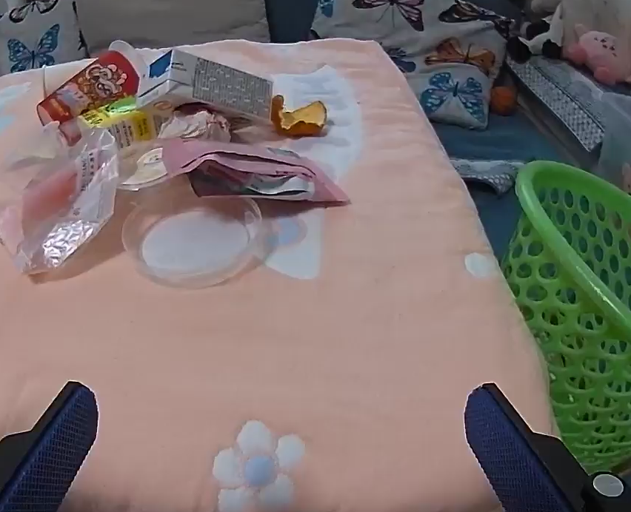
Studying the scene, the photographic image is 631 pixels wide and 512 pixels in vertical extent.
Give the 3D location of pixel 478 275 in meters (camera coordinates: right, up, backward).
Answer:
(0.107, -0.013, -0.287)

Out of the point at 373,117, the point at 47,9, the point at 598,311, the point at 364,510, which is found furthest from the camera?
the point at 47,9

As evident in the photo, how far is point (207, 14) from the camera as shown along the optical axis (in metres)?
1.177

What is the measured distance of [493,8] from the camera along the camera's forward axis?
1.250 metres

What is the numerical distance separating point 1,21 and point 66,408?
1.666 meters

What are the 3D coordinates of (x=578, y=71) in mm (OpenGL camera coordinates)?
(738, 506, -1038)

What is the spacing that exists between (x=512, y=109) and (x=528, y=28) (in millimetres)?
303

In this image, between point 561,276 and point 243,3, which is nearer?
point 561,276

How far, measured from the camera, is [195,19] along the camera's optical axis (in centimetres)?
117.9

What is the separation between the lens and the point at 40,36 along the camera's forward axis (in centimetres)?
117.0

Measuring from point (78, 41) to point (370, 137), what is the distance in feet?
4.205

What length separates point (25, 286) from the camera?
0.270 meters

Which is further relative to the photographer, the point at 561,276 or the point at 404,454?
the point at 561,276

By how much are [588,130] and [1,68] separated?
174.8cm

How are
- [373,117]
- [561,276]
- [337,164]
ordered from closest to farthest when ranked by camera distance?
[561,276], [337,164], [373,117]

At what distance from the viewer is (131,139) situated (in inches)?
15.28

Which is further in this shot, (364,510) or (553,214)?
(553,214)

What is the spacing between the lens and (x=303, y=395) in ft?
0.727

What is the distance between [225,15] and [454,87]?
687 mm

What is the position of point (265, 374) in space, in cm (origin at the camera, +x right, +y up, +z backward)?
(-2.5, -6.1, -23.0)

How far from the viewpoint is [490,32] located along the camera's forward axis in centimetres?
120.5

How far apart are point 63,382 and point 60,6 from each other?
1.468 meters

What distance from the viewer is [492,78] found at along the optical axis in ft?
4.069
